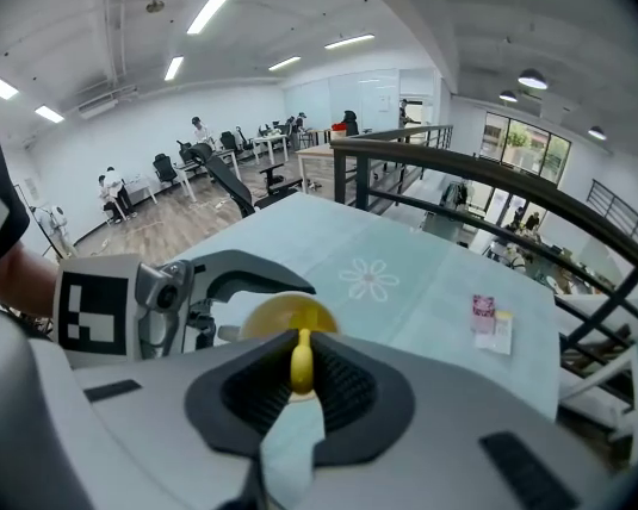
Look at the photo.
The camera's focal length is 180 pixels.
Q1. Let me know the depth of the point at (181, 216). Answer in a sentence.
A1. The point at (181, 216) sits 2.51m from the camera.

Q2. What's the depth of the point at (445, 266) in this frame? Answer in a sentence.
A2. The point at (445, 266) sits 0.48m from the camera.

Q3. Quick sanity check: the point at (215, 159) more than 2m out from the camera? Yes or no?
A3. No.

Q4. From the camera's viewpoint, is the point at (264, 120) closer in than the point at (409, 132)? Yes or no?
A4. No.

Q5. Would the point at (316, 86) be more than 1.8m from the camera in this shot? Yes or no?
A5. Yes.

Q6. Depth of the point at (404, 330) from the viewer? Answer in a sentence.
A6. The point at (404, 330) lies at roughly 0.36m from the camera.

